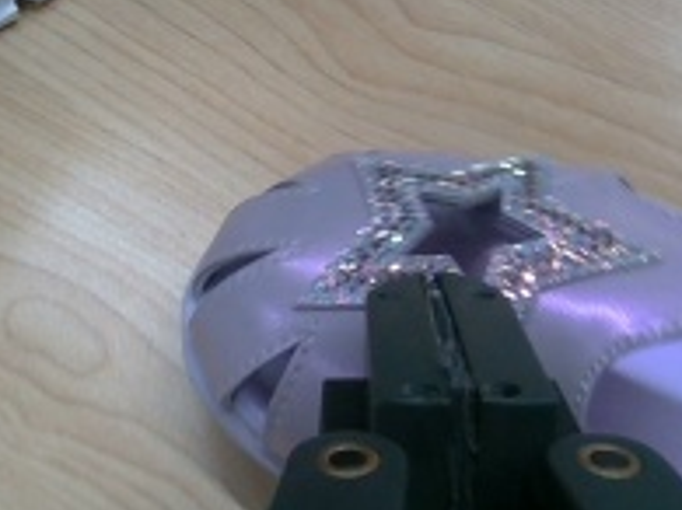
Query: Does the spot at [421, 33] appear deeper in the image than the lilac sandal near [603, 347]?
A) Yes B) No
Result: A
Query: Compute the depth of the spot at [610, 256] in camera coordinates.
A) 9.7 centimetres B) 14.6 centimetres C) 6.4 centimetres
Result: B
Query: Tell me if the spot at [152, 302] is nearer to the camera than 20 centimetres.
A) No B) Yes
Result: B
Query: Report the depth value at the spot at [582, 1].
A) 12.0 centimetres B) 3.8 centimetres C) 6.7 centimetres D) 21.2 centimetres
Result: D
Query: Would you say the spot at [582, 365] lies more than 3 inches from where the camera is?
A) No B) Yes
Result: B
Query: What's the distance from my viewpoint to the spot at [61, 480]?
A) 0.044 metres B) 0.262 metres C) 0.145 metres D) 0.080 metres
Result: C
